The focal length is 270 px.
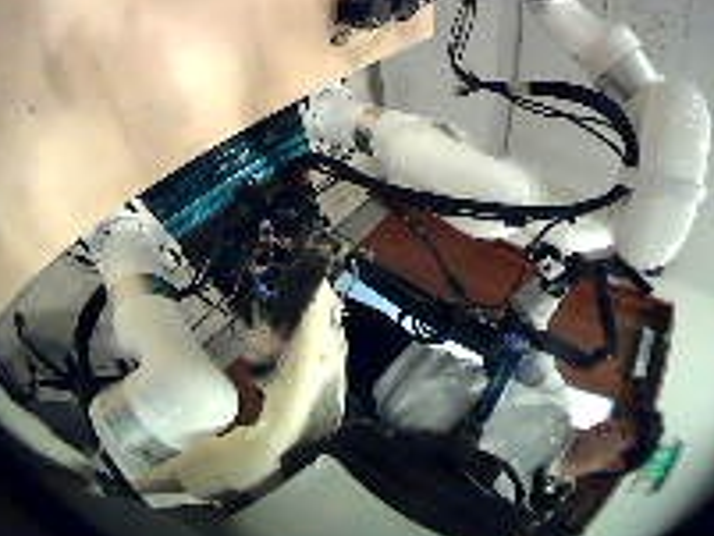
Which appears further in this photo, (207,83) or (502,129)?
(502,129)

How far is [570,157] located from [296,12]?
123.1 cm

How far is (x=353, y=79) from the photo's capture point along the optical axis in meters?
1.216

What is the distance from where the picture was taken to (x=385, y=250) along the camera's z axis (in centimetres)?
173.8

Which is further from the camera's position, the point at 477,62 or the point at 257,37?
the point at 477,62

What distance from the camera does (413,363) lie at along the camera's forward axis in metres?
0.765

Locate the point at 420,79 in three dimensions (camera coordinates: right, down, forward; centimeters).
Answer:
(31.9, -90.2, 107.7)

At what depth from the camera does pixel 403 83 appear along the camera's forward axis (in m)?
1.162

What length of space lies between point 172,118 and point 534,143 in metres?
1.309

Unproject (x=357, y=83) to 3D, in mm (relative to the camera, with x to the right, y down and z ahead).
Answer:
(-18, -997, 1248)

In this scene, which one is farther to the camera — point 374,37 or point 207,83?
point 374,37

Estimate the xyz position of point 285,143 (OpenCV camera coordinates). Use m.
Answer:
(-0.144, -0.227, 0.478)

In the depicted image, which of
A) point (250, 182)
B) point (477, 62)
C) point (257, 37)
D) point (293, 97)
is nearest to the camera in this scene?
point (257, 37)

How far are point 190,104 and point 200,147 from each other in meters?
0.065

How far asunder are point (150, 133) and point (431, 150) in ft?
1.217

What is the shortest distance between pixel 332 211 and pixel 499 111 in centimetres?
116.9

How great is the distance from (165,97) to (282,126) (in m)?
0.230

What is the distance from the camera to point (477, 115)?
1046 mm

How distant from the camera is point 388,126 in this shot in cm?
37.0

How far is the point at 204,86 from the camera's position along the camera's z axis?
278 millimetres

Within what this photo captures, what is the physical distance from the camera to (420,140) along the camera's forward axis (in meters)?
0.320

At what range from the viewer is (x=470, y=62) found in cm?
84.1

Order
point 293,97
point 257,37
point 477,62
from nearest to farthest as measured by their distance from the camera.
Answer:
point 257,37 < point 293,97 < point 477,62
